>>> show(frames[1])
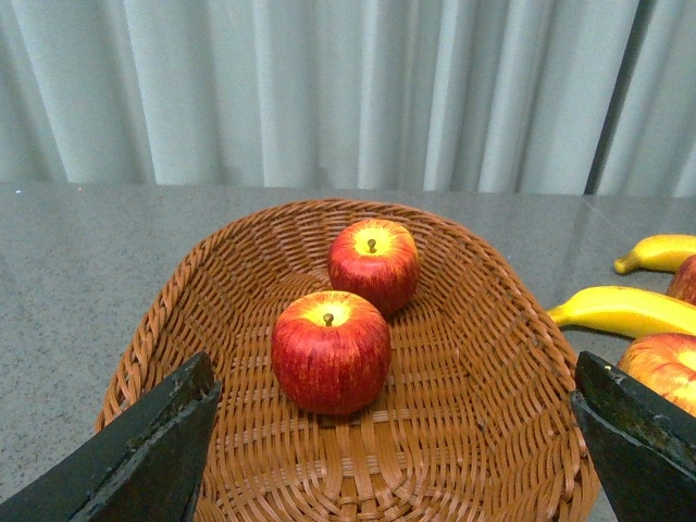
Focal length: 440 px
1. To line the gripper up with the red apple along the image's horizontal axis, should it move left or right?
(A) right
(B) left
A
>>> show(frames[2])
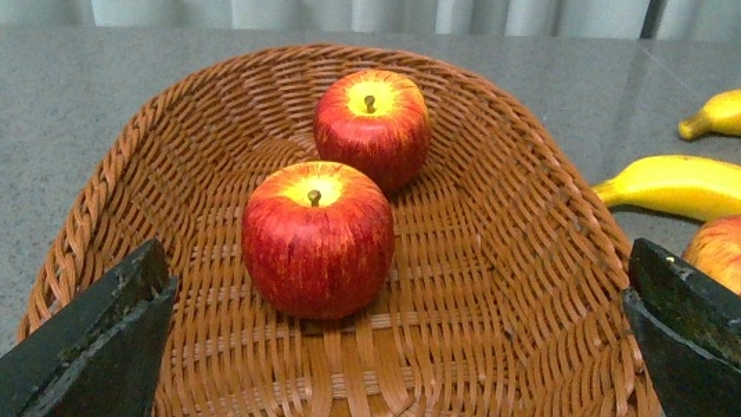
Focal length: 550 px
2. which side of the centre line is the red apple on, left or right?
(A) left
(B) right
B
